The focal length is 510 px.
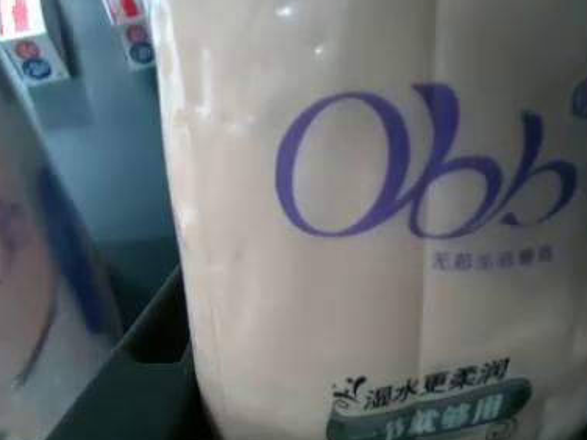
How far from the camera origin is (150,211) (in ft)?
1.277

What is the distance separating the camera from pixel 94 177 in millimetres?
415

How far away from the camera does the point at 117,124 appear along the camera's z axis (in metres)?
0.455

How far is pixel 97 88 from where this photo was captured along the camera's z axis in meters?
0.488

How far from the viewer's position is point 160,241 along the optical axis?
0.369m

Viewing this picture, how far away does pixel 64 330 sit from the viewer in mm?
208

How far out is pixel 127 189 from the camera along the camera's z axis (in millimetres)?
405

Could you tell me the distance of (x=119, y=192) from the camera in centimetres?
40.3

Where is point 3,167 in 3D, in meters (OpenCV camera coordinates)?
(-0.087, -0.016, 0.170)

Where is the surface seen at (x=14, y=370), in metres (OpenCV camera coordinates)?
(-0.093, 0.051, 0.187)

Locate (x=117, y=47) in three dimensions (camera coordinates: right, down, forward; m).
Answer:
(-0.166, -0.165, 0.524)

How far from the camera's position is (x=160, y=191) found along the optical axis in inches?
15.81
